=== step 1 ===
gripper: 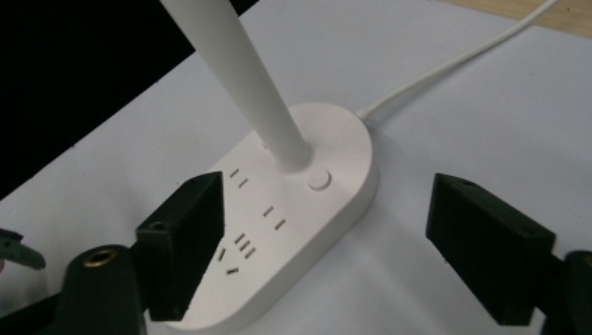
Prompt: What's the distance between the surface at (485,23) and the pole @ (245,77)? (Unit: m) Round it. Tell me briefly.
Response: That's roughly 0.23 metres.

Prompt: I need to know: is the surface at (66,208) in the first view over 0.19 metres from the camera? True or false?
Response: True

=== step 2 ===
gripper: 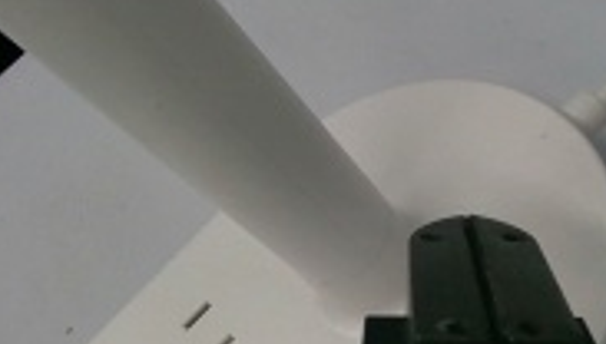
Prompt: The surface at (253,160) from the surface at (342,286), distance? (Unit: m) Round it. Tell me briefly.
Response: I get 0.04 metres.

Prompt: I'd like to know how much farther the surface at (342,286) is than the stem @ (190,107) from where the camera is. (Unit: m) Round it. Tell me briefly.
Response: Around 0.04 metres deeper.

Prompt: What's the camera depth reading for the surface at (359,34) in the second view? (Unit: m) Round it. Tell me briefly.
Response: Looks like 0.25 metres.

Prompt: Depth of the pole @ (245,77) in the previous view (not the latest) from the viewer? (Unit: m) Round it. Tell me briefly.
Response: Its depth is about 0.14 metres.

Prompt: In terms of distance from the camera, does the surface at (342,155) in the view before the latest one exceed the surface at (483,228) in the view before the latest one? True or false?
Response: True

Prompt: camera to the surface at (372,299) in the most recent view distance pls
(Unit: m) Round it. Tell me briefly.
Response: 0.14 metres.

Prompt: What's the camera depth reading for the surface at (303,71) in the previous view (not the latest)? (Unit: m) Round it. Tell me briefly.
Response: About 0.30 metres from the camera.

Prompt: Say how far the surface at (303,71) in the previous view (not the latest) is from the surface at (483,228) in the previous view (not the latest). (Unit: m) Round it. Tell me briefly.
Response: It's about 0.25 metres.

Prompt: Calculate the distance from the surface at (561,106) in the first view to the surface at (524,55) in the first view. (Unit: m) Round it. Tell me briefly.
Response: Estimated: 0.05 metres.

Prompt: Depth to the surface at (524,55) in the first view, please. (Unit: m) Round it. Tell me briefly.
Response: The camera is 0.22 metres from the surface at (524,55) in the first view.

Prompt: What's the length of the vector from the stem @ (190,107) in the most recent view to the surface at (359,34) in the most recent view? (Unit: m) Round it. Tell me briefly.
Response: About 0.16 metres.

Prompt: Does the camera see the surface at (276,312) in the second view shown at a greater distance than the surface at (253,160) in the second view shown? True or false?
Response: True

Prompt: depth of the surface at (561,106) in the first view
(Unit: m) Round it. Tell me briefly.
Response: It's about 0.19 metres away.

